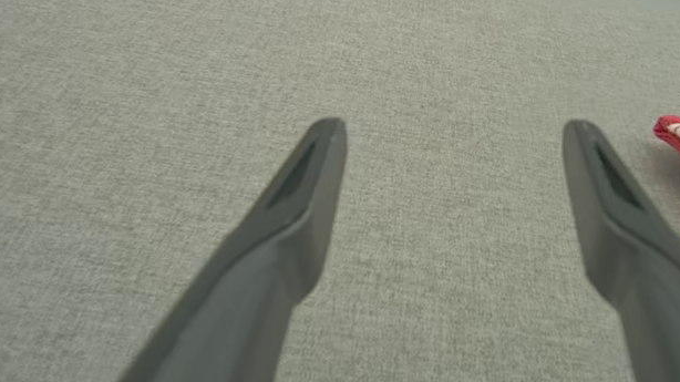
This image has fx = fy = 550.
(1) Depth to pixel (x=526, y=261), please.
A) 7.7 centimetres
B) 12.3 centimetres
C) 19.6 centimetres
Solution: C
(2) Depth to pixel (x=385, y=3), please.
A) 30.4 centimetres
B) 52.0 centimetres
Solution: A
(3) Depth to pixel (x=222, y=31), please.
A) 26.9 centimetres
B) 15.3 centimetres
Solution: A
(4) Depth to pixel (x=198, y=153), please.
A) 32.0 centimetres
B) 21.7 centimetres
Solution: B
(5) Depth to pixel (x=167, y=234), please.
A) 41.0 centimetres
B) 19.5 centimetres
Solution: B
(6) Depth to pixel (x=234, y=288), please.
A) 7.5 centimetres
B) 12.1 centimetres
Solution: A
